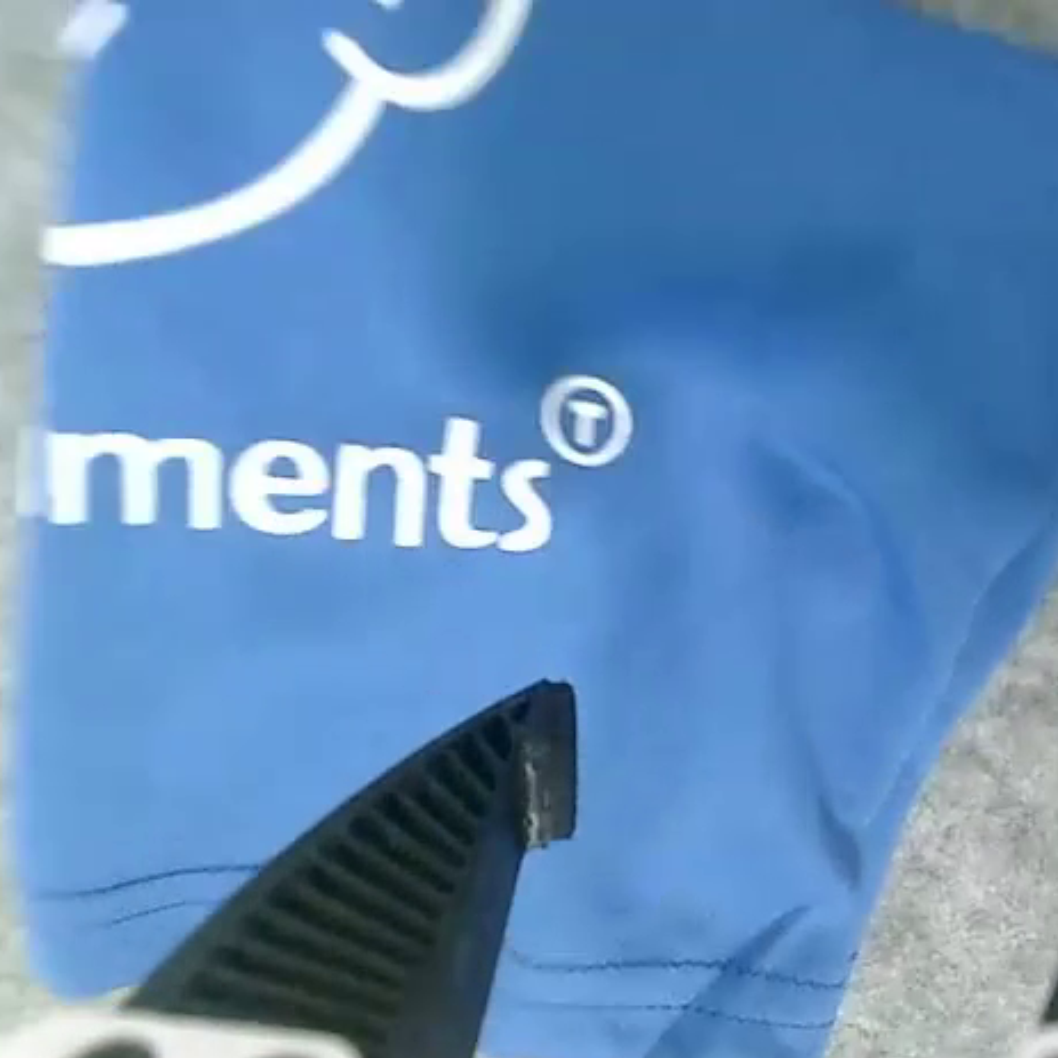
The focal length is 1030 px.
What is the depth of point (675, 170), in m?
0.14
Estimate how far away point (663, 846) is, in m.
0.17
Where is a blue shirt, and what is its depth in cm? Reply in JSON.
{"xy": [647, 343], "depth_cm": 14.1}
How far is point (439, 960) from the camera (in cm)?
8.9
